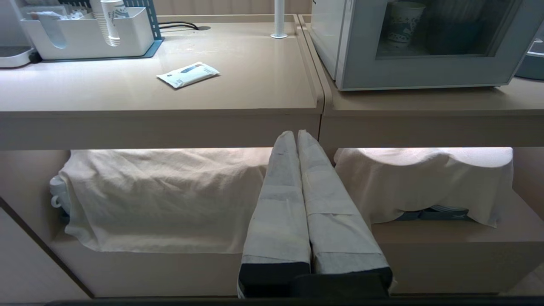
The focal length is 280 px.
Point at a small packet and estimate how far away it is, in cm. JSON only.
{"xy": [193, 73], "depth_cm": 68.3}
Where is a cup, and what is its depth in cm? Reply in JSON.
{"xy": [397, 39], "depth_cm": 66.8}
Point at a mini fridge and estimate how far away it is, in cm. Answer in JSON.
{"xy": [418, 43], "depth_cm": 66.9}
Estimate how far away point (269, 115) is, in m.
0.567
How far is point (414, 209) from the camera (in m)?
0.901
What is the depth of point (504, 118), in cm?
56.9
